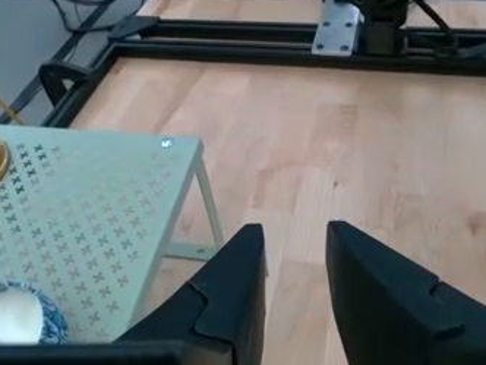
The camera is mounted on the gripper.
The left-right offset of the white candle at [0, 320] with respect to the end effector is 5.0in left.
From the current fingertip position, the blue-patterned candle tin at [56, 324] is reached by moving 4.1in left, 3.9in down and 3.6in forward.
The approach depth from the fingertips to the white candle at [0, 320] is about 3.3in.
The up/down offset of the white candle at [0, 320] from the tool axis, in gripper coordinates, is 3.6in down.
